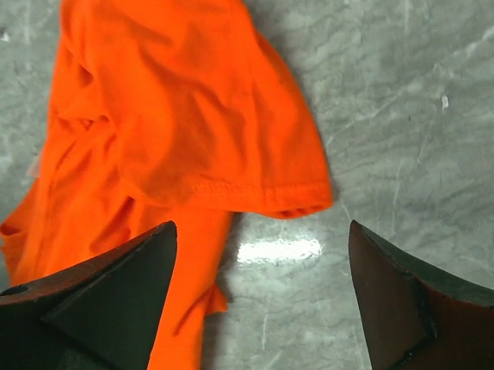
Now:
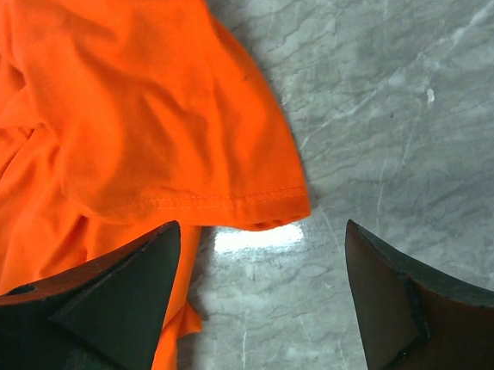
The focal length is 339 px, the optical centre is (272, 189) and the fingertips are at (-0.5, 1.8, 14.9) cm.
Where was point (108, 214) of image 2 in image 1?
[153, 196]
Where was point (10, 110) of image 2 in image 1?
[75, 105]
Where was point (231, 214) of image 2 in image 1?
[260, 202]
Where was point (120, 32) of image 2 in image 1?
[176, 39]
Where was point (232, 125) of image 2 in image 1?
[266, 122]
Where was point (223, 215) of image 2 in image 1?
[253, 202]
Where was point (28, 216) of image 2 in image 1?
[82, 197]
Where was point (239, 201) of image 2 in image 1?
[269, 191]
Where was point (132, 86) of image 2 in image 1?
[184, 86]
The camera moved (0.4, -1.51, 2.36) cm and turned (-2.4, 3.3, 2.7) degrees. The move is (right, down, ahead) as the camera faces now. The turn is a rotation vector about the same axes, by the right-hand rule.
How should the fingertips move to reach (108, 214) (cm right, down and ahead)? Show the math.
In image 1: (153, 196)
Lens distortion: small
With the camera's turn undone = (153, 196) rotated by (2.4, -3.3, -2.7) degrees = (131, 188)
Parallax in y = 188 − 214 = -26 px
Pixels from centre = 188 − 189 = -1 px
Depth = (focal length × move down − pixels from centre × move ahead) ÷ parallax = (339 × (-1.51) − (-1) × 2.36) ÷ (-26) = (-511.89 − (-2.36)) ÷ (-26) = -509.53 ÷ (-26) = 19.6 cm
Right of the camera = (x − centre x) × depth ÷ focal length = (108 − 272) × 19.6 ÷ 339 = -9.5 cm
Down from the camera = (y − centre y) × depth ÷ focal length = (214 − 189) × 19.6 ÷ 339 = 1.4 cm
From the fingertips = (right, down, depth) − fingertips = (-9.5, 1.4, 19.6) − (-0.5, 1.8, 14.9) = (-9.0, -0.4, 4.7) cm
Would the fingertips close on that exact spot? no
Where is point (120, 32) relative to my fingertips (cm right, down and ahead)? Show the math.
In image 1: (176, 39)
Lens distortion: small
With the camera's turn undone = (176, 39) rotated by (2.4, -3.3, -2.7) degrees = (145, 24)
Parallax in x = 145 − 120 = 25 px
Pixels from centre = 145 − 272 = -127 px
Depth = (focal length × move right − pixels from centre × move ahead) ÷ parallax = (339 × 0.4 − (-127) × 2.36) ÷ 25 = (135.6 − (-299.72)) ÷ 25 = 435.32 ÷ 25 = 17.4 cm
Right of the camera ≈ -7.9 cm
Down from the camera ≈ -8.2 cm
From the fingertips = (right, down, depth) − fingertips = (-7.9, -8.2, 17.4) − (-0.5, 1.8, 14.9) = (-7.4, -10.0, 2.5) cm
Would the fingertips close on that exact spot? no
